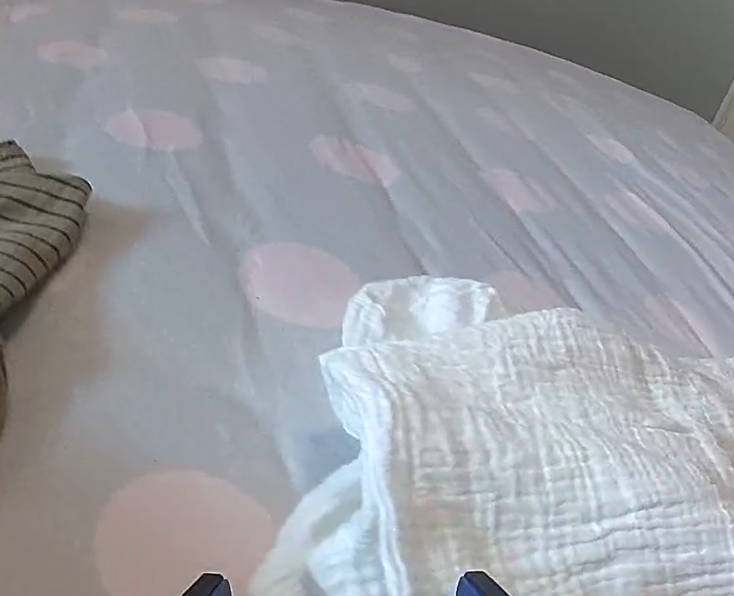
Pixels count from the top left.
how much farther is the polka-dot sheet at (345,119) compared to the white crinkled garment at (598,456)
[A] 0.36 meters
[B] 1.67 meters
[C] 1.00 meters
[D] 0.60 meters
A
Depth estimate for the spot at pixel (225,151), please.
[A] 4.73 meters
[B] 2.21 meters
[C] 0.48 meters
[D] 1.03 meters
C
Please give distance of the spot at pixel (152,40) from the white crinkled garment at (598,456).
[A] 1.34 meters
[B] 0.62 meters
B
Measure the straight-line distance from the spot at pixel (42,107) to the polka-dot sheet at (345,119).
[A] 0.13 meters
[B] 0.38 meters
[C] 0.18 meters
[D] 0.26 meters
D
